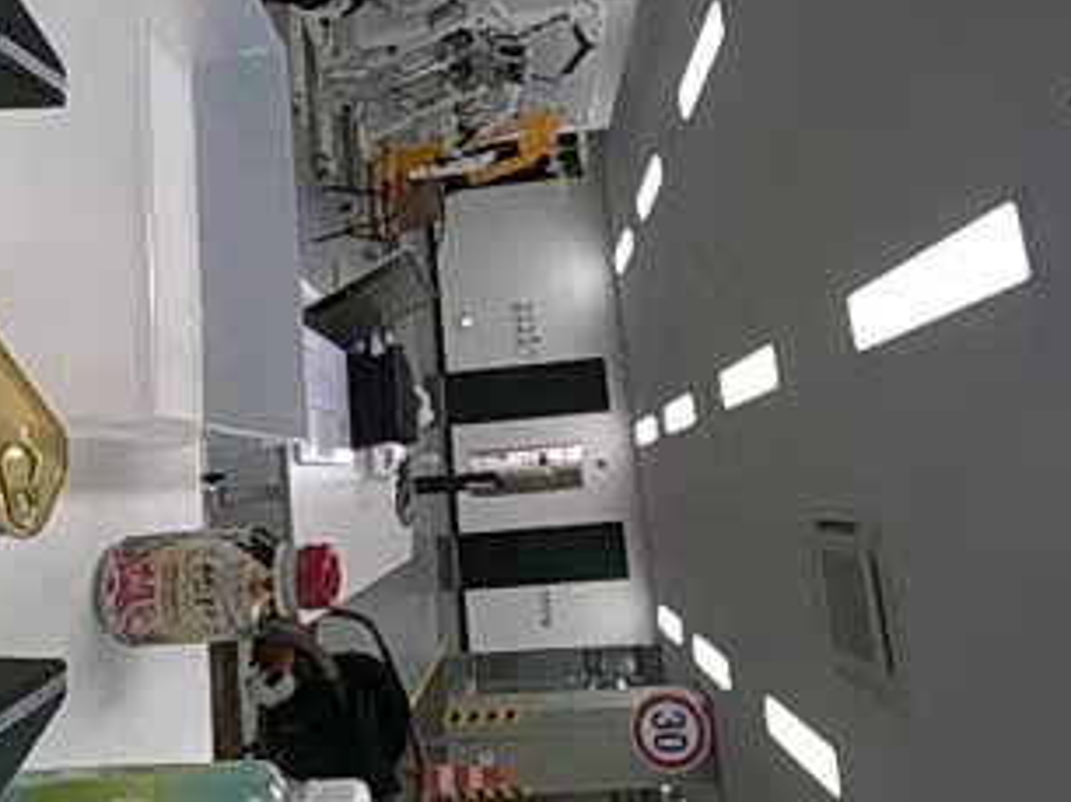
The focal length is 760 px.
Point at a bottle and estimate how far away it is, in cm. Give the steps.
Pixel: (190, 586)
Edges: (95, 593), (336, 581)
Size in pixels = sqrt((336 - 95)^2 + (593 - 581)^2) = 241 px
True size ≈ 13.7 cm
Depth = focal length * true size / size in pixels = 760 * 13.7 / 241 = 43.2 cm
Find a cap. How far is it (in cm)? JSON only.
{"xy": [320, 565], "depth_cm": 44.3}
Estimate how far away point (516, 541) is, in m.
7.522
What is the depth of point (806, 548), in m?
4.302
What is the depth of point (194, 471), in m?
0.573
